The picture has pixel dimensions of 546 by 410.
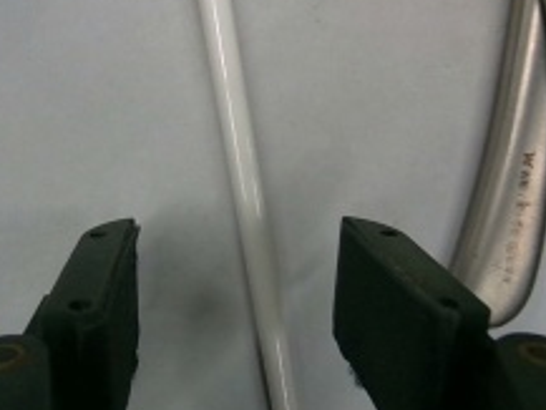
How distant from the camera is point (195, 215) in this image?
0.390ft

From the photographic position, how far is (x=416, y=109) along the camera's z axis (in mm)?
128

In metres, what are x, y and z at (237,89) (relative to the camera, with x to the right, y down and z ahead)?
(-0.008, -0.025, 0.119)

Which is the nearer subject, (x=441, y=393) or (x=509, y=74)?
(x=441, y=393)

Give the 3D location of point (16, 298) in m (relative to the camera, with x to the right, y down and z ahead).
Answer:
(-0.055, 0.020, 0.111)

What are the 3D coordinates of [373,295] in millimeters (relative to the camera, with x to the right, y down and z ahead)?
(15, 14, 87)

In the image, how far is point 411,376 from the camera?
3.04 inches

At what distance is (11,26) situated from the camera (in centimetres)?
10.9

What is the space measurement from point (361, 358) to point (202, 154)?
54 mm

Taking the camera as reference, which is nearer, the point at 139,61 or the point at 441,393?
the point at 441,393

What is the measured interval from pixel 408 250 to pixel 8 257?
0.081 metres

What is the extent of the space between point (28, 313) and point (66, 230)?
20 mm

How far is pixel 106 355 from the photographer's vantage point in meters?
0.065

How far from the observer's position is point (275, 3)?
12.0cm

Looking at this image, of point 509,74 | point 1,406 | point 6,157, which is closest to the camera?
point 1,406

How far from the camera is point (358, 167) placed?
12.6cm

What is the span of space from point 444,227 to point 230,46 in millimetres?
63

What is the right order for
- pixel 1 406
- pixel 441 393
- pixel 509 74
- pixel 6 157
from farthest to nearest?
pixel 509 74
pixel 6 157
pixel 441 393
pixel 1 406

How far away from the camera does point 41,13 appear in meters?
0.110

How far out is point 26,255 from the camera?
0.111 meters

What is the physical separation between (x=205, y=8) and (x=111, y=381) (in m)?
0.082

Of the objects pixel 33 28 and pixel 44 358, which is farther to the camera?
pixel 33 28

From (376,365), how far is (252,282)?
4.1 centimetres
